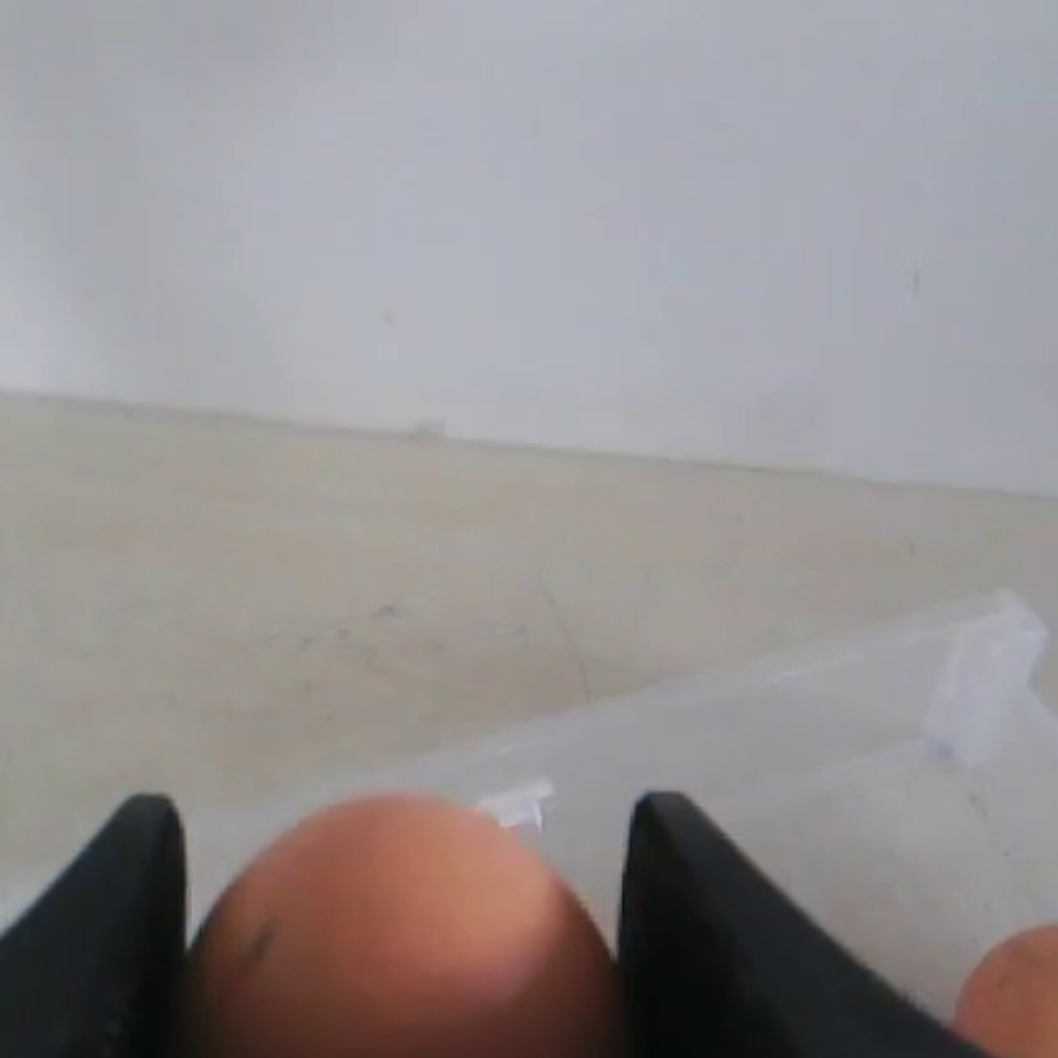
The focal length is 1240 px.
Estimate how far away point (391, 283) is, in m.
0.558
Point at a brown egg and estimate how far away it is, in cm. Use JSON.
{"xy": [404, 1034], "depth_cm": 9.1}
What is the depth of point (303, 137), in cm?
51.8
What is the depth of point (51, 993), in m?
0.084
